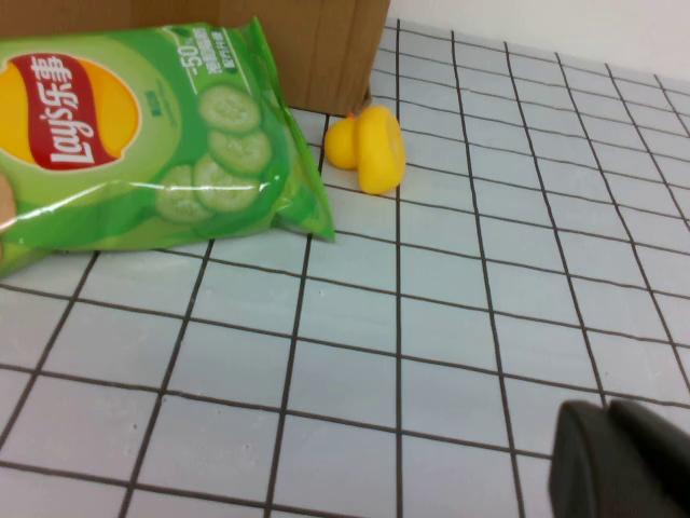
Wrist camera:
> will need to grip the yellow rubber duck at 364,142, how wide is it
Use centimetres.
4.3 cm
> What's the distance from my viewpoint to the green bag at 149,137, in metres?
0.290 m
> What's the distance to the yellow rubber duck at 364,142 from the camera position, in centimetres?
36.7 cm
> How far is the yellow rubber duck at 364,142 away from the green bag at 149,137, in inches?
4.9 in
